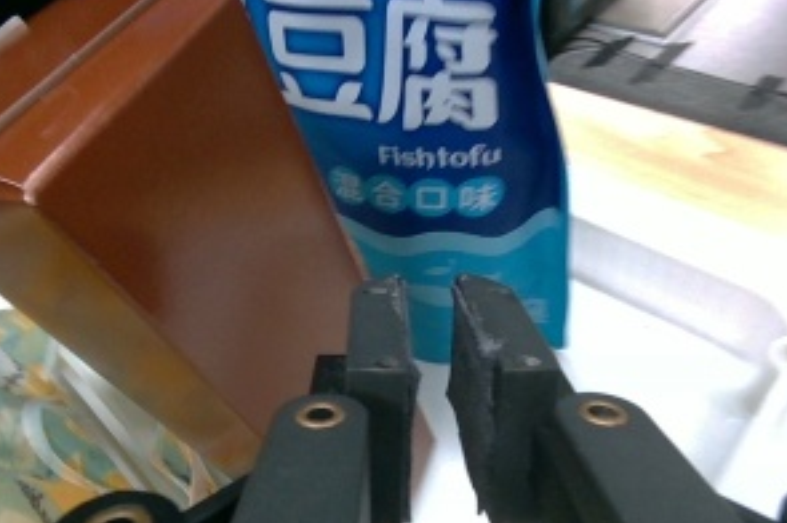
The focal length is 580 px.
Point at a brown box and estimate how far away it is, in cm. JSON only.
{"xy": [97, 166], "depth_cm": 8.9}
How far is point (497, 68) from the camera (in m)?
0.148
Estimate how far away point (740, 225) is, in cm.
28.5
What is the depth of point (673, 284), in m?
0.245
